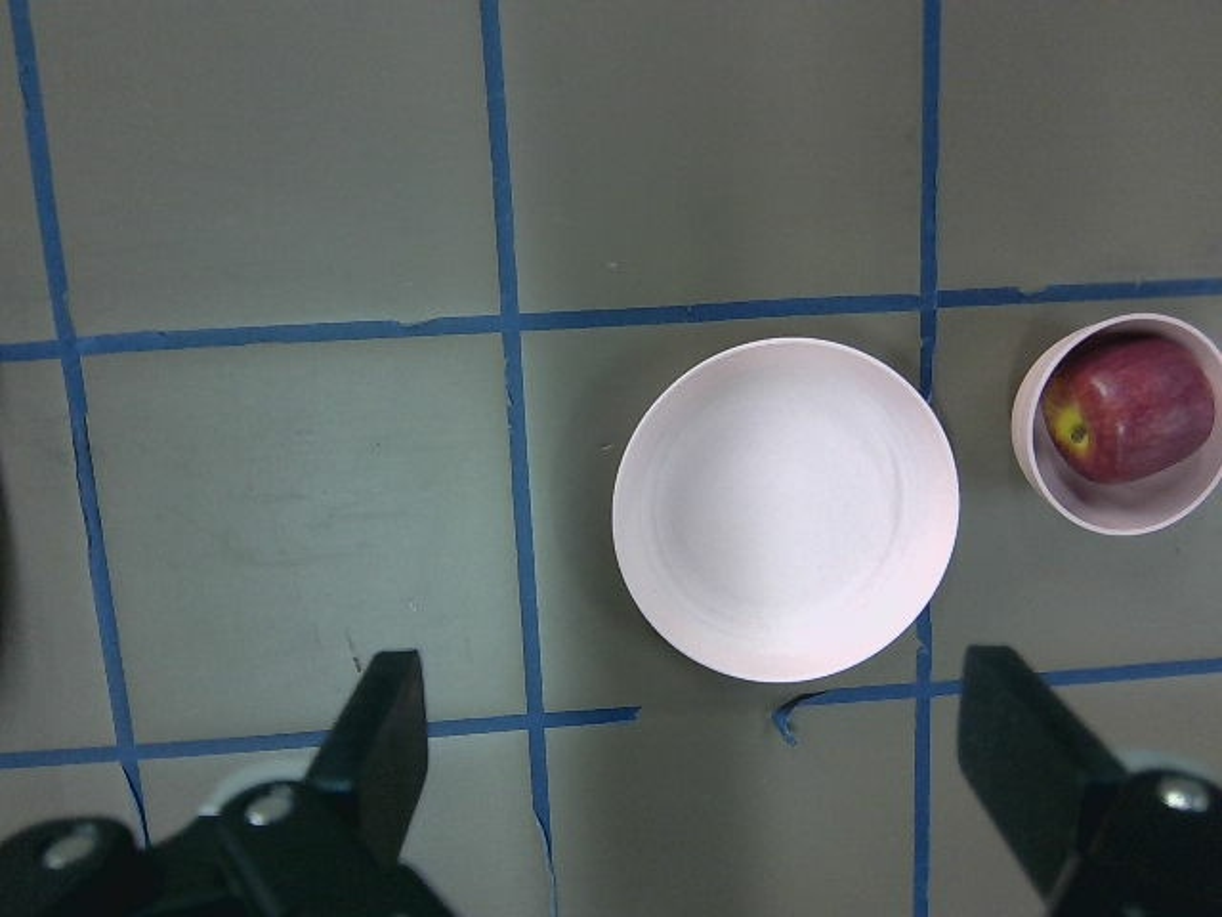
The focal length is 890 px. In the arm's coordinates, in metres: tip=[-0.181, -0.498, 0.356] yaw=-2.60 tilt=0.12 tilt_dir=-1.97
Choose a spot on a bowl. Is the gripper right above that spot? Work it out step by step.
Bowl: at (787, 497)
Where the gripper would land: (602, 437)
Error right in the image: about 0.108 m
Error up in the image: about -0.038 m
Image right, in the arm's axes = (cos(yaw), sin(yaw)) = (cos(-2.60), sin(-2.60)) = (-0.857, -0.516)
Image up, in the arm's axes = (-sin(yaw), cos(yaw)) = (0.516, -0.857)
Move = error right * image right + error up * image up = 0.108 * (-0.857, -0.516) + (-0.038) * (0.516, -0.857) = (-0.112, -0.023) m
Goal = tip + move = (-0.181, -0.498) + (-0.112, -0.023) = (-0.293, -0.521) m
Distance to move = sqrt((-0.112)^2 + (-0.023)^2) = 0.114 m
Lined up (within 0.02 m)? 0.114 >= 0.02, so no
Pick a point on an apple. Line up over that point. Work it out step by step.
Apple: at (1127, 402)
Where the gripper would land: (602, 437)
Error right in the image: about 0.271 m
Error up in the image: about 0.019 m
Image right, in the arm's axes = (cos(yaw), sin(yaw)) = (cos(-2.60), sin(-2.60)) = (-0.857, -0.516)
Image up, in the arm's axes = (-sin(yaw), cos(yaw)) = (0.516, -0.857)
Move = error right * image right + error up * image up = 0.271 * (-0.857, -0.516) + 0.019 * (0.516, -0.857) = (-0.222, -0.156) m
Goal = tip + move = (-0.181, -0.498) + (-0.222, -0.156) = (-0.403, -0.654) m
Distance to move = sqrt((-0.222)^2 + (-0.156)^2) = 0.271 m
Already lined up (within 0.02 m)? 0.271 >= 0.02, so no
